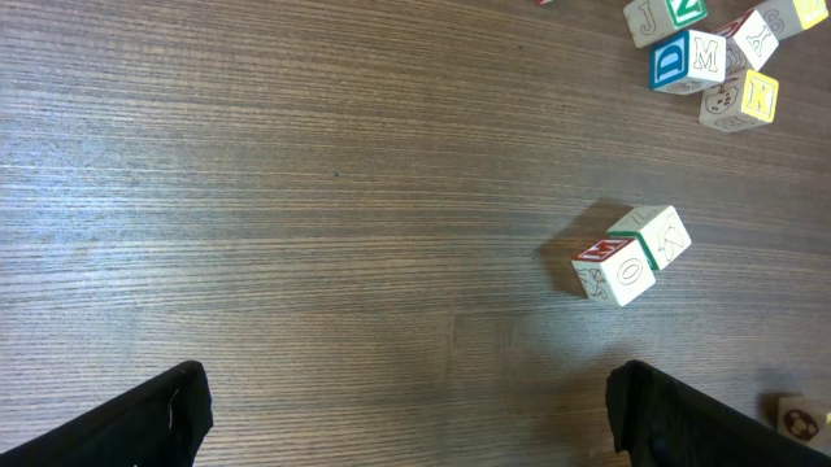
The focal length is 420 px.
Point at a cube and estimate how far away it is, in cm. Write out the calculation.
Location: (613, 270)
Opposite edges: (585, 286), (644, 256)
Apparent span = √((644 − 585)² + (286 − 256)²) = 66 px
Physical span ≈ 3.8 cm
Distance from the camera = focal length × physical span / apparent span = 420 × 3.8 / 66 = 24.2 cm
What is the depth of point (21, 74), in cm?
19.0
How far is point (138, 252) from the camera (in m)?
0.20
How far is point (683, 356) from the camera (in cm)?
29.5
